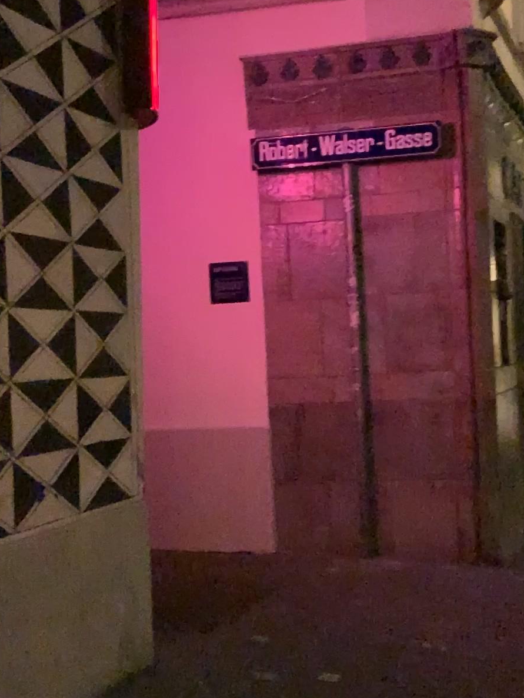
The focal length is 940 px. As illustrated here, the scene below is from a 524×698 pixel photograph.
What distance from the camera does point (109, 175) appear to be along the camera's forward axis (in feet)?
13.1

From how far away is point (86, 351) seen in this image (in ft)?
12.4

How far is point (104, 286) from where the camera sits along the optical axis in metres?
3.94

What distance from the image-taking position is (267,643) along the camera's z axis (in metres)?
4.34

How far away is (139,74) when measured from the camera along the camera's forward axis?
4203 millimetres

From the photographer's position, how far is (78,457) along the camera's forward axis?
3716mm

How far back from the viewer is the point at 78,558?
12.0 ft
